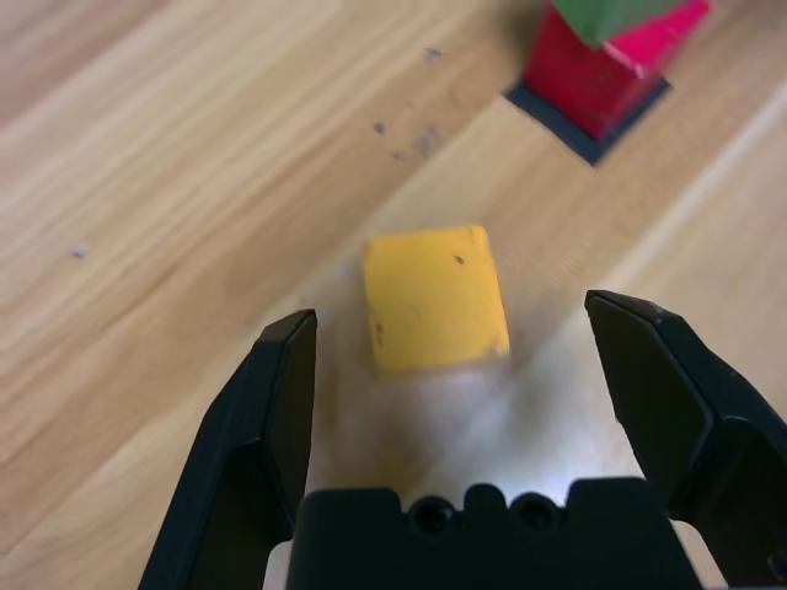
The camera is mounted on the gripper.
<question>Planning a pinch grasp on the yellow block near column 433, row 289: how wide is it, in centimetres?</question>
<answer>Somewhere near 3.6 cm.</answer>
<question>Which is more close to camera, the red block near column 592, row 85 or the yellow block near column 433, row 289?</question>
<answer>The yellow block is nearer.</answer>
